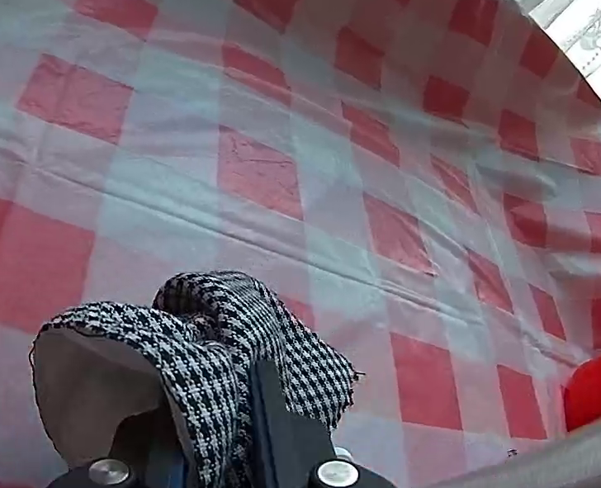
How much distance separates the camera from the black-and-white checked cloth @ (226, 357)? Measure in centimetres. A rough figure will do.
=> About 11 cm from the camera.
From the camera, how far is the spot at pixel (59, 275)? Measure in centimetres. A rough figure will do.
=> Approximately 18 cm.
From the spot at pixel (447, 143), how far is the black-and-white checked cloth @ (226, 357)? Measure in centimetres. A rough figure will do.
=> It's about 44 cm.
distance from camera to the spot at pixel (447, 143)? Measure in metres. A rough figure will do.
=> Around 0.50 m.
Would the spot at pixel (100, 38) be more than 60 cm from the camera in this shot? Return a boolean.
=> false
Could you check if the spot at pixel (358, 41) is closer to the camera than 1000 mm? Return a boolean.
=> true
